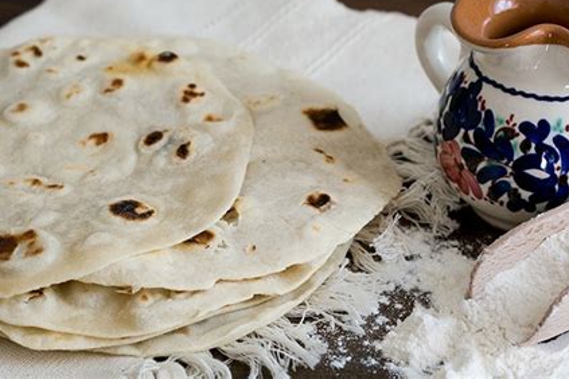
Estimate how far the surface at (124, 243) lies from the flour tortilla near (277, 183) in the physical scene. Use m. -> 0.106 meters
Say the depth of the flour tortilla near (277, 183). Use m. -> 0.934 meters
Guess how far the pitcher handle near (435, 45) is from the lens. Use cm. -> 98.1 centimeters
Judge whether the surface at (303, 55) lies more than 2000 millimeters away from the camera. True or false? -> False
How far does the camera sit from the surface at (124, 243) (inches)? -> 34.2 inches
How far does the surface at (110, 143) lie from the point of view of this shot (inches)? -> 37.8 inches
